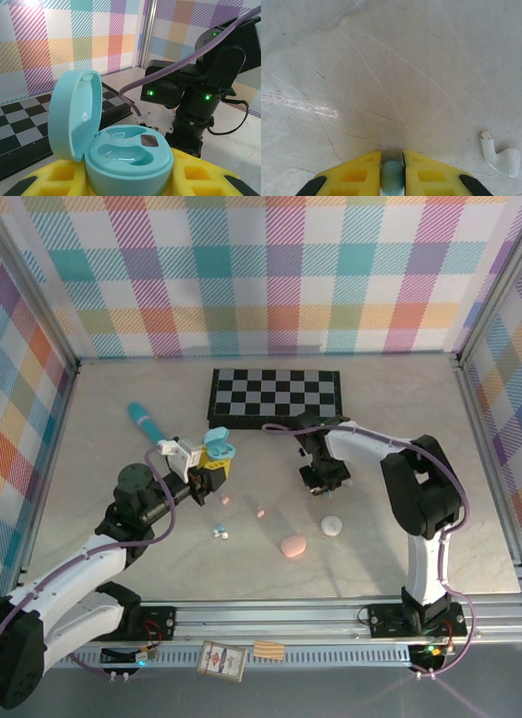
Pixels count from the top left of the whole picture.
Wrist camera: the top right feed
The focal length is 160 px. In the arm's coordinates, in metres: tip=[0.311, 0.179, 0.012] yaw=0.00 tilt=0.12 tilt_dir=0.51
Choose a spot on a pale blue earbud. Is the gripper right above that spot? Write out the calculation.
Pale blue earbud: at (392, 182)
Spot straight below the gripper: (392, 159)
Offset right in the image ≈ -0.002 m
Offset up in the image ≈ -0.001 m
Image right, in the arm's axes = (cos(yaw), sin(yaw)) = (cos(0.00), sin(0.00)) = (1.000, 0.000)
Image up, in the arm's axes = (-sin(yaw), cos(yaw)) = (0.000, 1.000)
Move = offset right × image right + offset up × image up = -0.002 × (1.000, 0.000) + (-0.001) × (0.000, 1.000) = (-0.002, -0.001) m
Goal = tip + move = (0.311, 0.179) + (-0.002, -0.001) = (0.309, 0.178) m
Length of the move = √((-0.002)² + (-0.001)²) = 0.002 m
Lined up (within 0.02 m)? 0.002 < 0.02, so yes
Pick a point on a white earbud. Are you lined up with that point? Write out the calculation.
White earbud: at (501, 157)
Spot straight below the gripper: (392, 159)
Offset right in the image ≈ 0.065 m
Offset up in the image ≈ -0.002 m
Image right, in the arm's axes = (cos(yaw), sin(yaw)) = (cos(0.00), sin(0.00)) = (1.000, 0.000)
Image up, in the arm's axes = (-sin(yaw), cos(yaw)) = (0.000, 1.000)
Move = offset right × image right + offset up × image up = 0.065 × (1.000, 0.000) + (-0.002) × (0.000, 1.000) = (0.065, -0.002) m
Goal = tip + move = (0.311, 0.179) + (0.065, -0.002) = (0.376, 0.177) m
Length of the move = √(0.065² + (-0.002)²) = 0.065 m
Lined up (within 0.02 m)? 0.065 ≥ 0.02, so no
